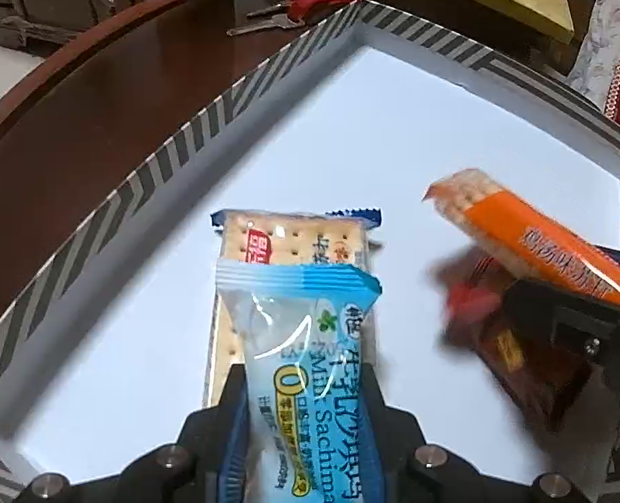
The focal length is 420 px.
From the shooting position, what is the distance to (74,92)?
0.764 ft

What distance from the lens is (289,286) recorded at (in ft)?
0.368

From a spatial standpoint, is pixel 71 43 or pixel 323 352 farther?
pixel 71 43

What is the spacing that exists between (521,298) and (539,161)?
5.99 inches

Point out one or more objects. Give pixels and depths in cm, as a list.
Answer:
- dark red snack [523,359]: 13.7 cm
- dark wooden chair seat [67,155]: 20.5 cm
- white box [278,87]: 21.6 cm
- light blue sachima packet [305,386]: 9.9 cm

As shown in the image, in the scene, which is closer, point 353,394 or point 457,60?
point 353,394

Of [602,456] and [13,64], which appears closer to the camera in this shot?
[602,456]

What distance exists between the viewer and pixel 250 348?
105 mm

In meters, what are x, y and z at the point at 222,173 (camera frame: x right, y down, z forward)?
(-0.042, -0.038, 0.197)

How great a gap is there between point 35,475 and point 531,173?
292 mm

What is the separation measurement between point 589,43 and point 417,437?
655 millimetres

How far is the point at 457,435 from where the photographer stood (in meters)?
0.143

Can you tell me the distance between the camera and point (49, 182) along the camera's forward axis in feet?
0.637

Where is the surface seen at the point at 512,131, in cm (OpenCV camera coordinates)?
(13.3, -8.0, 24.3)

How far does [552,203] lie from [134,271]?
0.224 meters

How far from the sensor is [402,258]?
18.3cm

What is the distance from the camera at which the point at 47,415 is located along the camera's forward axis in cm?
13.0

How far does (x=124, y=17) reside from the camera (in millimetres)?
286
